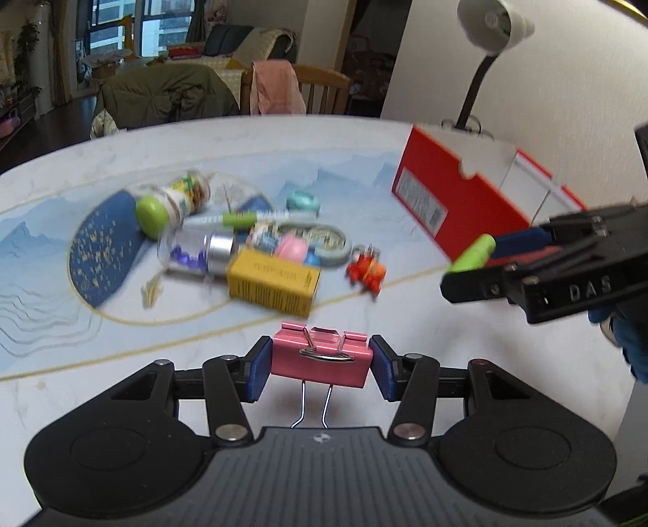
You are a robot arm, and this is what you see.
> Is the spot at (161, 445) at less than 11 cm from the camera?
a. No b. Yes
b. Yes
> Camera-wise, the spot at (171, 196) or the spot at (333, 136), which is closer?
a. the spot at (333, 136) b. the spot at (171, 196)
b. the spot at (171, 196)
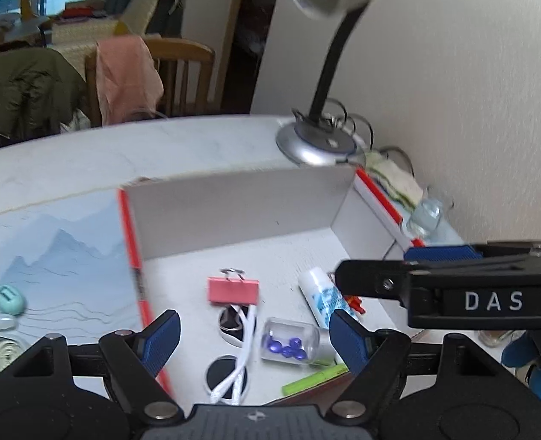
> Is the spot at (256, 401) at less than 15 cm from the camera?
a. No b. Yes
a. No
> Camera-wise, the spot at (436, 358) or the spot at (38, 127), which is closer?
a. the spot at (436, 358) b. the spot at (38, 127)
a. the spot at (436, 358)
